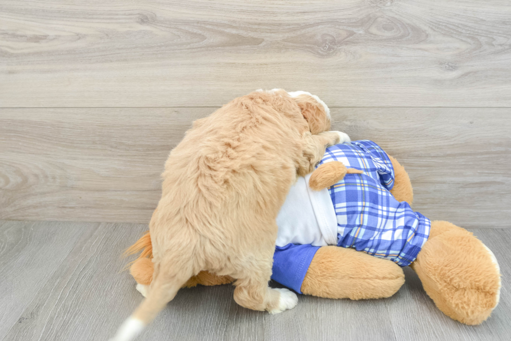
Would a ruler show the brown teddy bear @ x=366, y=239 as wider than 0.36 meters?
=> No
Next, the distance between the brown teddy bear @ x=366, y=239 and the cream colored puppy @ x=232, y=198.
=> ~0.199 meters
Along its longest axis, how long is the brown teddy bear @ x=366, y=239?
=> ~0.464 meters
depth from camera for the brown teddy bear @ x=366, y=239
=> ~0.577 meters
